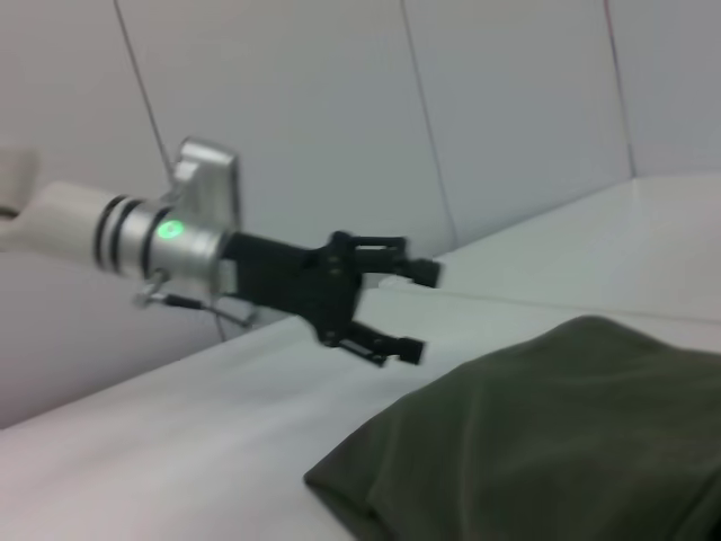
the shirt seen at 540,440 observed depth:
41.4 cm.
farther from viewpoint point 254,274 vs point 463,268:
Point 463,268.
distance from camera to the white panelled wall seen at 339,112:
95.5 cm.
